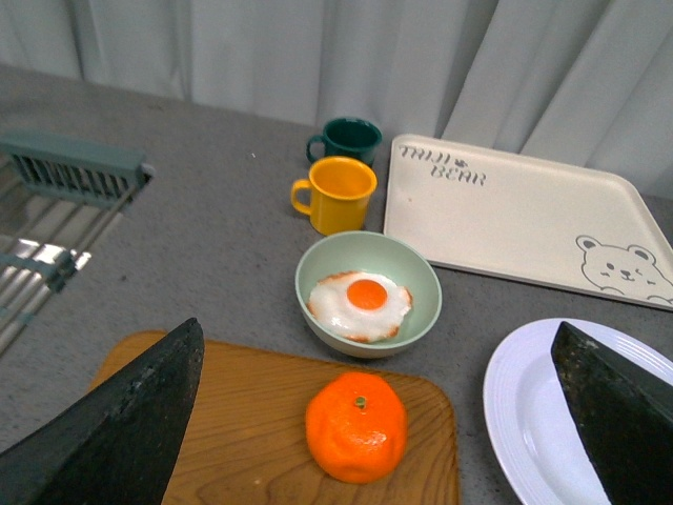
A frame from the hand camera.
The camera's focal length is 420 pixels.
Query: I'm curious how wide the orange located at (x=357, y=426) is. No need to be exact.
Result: 7 cm
